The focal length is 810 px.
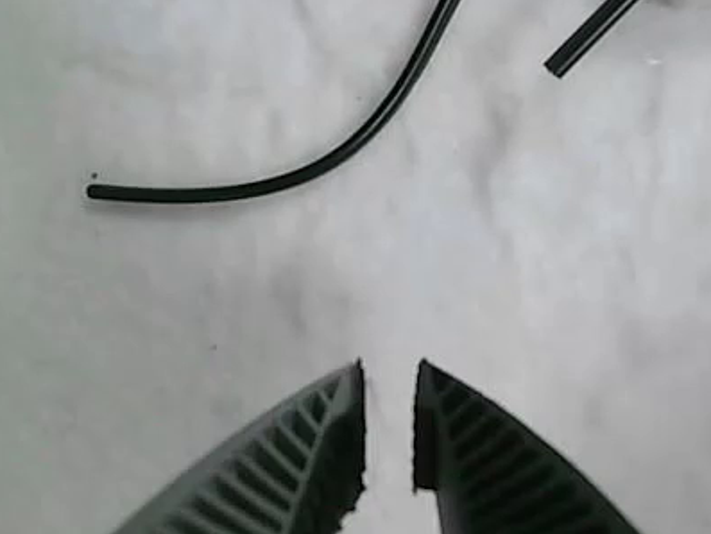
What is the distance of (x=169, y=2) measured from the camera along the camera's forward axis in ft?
0.535

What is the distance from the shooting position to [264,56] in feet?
0.523

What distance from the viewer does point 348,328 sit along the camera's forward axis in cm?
15.7

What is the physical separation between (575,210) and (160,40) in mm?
88

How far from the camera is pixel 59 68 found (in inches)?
6.61

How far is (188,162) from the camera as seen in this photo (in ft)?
0.534

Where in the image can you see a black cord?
(357,135)

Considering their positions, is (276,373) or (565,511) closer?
(565,511)

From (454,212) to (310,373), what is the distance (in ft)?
0.136

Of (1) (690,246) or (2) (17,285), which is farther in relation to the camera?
(2) (17,285)

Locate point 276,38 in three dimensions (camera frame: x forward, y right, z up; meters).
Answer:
(0.159, -0.015, 0.045)

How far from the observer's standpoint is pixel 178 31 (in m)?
0.163

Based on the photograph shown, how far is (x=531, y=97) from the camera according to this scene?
0.489ft

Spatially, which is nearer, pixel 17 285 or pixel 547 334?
pixel 547 334

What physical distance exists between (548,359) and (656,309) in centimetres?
2.1

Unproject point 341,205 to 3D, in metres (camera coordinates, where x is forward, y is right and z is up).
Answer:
(0.156, -0.003, 0.012)

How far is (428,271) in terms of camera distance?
153mm

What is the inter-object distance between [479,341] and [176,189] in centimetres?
6.5
